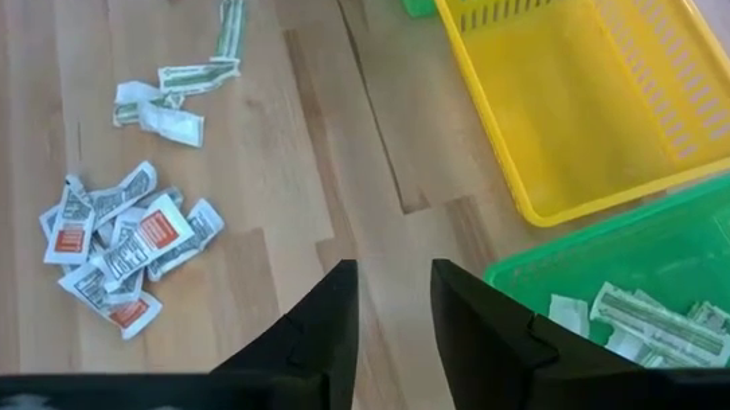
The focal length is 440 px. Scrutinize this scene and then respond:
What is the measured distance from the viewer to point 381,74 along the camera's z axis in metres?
0.292

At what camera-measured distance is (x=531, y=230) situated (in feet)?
0.827

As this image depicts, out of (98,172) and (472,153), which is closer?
(472,153)

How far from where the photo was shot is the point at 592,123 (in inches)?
10.24

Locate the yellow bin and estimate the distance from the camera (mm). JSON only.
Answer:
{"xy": [593, 75], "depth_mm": 267}

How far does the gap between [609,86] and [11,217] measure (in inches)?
16.14

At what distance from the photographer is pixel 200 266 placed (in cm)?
27.7

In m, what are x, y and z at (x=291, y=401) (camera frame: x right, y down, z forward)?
(-0.007, 0.018, 0.040)

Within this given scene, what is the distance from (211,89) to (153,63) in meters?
0.056

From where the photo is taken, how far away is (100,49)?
334 millimetres

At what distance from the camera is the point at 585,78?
0.267 metres

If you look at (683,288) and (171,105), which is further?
(171,105)

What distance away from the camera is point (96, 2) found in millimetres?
347

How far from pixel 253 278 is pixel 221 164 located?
0.081 metres

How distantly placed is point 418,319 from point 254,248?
11.0cm

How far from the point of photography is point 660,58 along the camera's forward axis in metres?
0.234

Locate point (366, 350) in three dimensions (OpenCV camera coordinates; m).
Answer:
(0.001, 0.083, 0.249)

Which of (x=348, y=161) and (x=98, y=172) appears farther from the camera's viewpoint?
(x=98, y=172)
